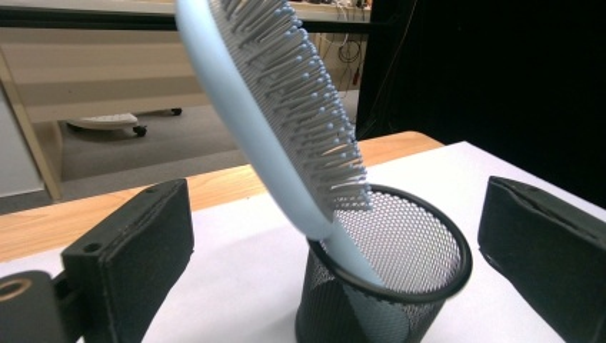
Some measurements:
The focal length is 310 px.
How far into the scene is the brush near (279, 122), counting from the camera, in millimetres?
The depth is 109 mm.
